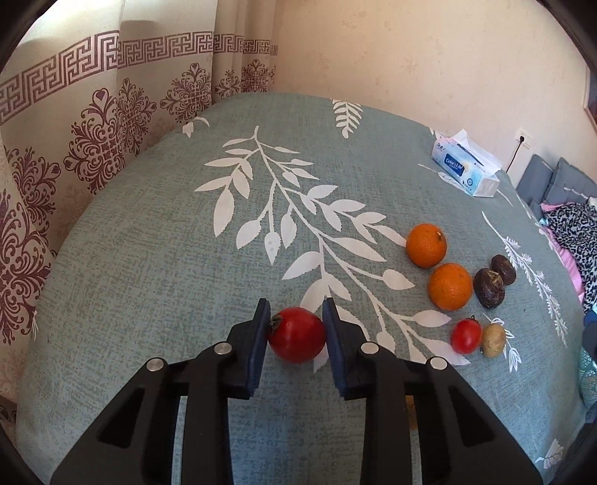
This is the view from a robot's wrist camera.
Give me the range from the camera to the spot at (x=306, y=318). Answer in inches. 4.1in
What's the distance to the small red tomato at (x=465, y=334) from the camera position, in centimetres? 12.4cm
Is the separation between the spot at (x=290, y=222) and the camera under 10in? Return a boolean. true
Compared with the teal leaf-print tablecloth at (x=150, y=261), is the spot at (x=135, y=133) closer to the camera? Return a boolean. false
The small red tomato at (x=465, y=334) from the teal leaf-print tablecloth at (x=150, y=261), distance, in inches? 9.2in
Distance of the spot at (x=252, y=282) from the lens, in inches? 6.0in
